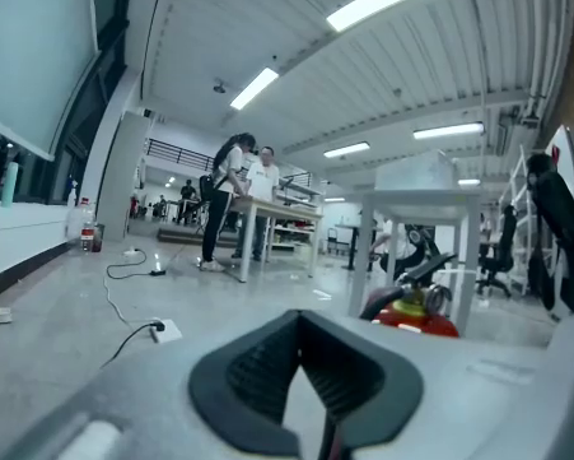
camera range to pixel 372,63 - 1.87 metres
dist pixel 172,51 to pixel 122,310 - 3.31 metres
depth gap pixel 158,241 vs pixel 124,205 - 0.72 metres
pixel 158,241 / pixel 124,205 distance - 0.88 metres
